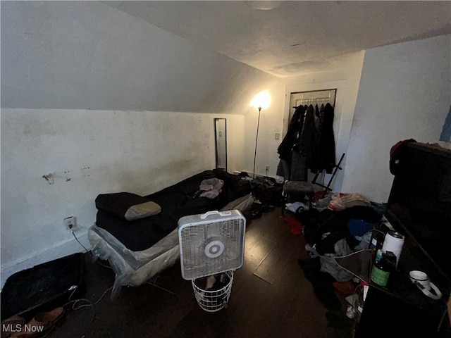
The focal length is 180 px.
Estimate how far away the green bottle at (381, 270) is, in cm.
84.2
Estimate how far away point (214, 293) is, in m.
1.32
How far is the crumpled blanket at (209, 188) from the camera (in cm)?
228.7
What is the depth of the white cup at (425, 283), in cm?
81.5
